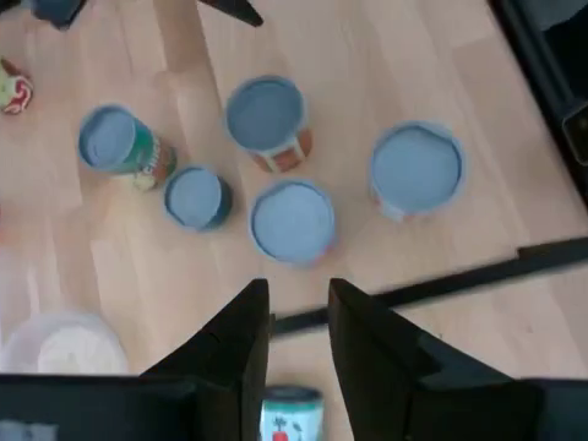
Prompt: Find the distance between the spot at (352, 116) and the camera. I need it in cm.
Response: 36.0 cm or so.

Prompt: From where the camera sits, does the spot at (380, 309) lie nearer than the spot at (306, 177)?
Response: Yes

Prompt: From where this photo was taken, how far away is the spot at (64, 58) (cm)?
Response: The camera is 48.4 cm from the spot at (64, 58).

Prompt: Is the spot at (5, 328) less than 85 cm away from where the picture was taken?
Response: Yes

